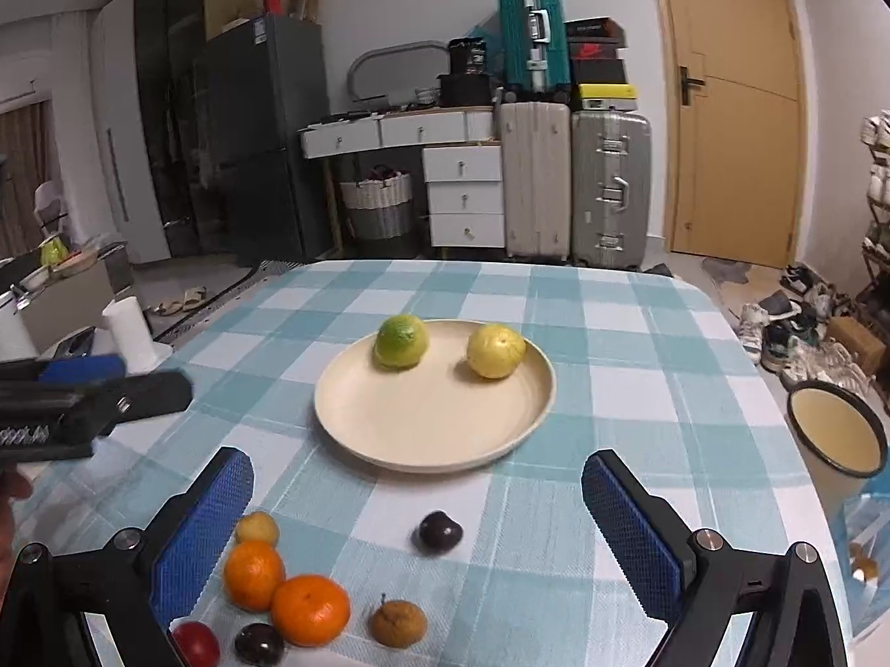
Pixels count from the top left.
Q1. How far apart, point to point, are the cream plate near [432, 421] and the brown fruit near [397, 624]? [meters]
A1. 0.185

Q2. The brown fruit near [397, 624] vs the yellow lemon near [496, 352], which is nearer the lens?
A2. brown fruit

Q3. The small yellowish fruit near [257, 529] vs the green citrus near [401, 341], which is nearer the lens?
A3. small yellowish fruit

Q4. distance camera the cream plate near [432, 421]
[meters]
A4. 0.334

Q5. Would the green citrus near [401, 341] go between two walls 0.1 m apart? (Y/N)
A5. Y

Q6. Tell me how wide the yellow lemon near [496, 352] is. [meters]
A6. 0.053

